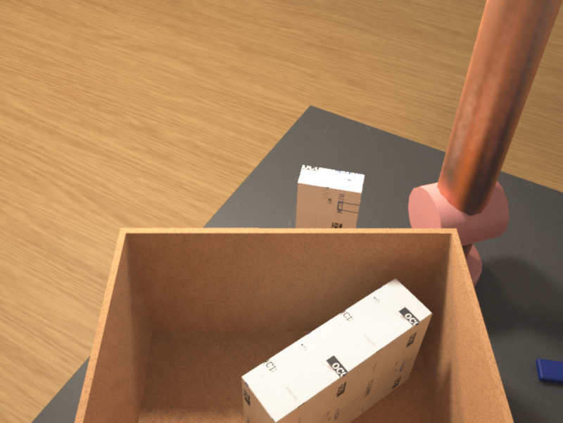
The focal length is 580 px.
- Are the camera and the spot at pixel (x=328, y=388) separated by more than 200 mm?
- yes
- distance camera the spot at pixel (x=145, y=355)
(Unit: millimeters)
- approx. 786 mm
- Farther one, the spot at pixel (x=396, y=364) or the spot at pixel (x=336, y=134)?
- the spot at pixel (x=336, y=134)
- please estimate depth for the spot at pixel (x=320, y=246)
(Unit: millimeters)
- approx. 700 mm
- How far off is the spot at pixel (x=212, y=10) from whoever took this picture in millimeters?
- approx. 2781 mm
